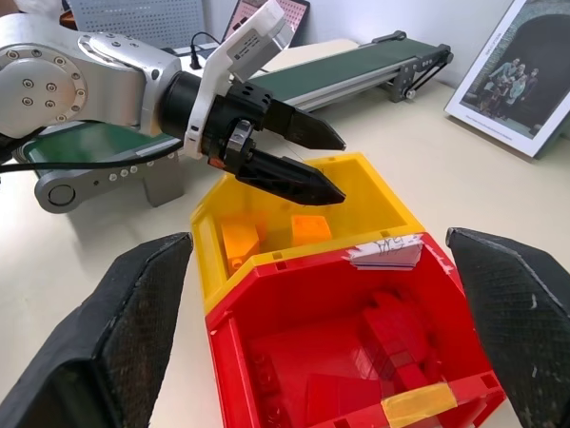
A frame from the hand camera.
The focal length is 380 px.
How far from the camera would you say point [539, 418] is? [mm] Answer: It's roughly 68 millimetres from the lens.
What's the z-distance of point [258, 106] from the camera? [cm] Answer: Somewhere near 25.9 centimetres.
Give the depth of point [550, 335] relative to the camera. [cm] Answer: Estimated at 6.5 centimetres.
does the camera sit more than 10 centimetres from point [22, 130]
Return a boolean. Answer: true
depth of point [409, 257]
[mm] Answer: It's 291 millimetres away.
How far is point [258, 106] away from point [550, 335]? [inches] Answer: Somewhere around 8.9 inches.
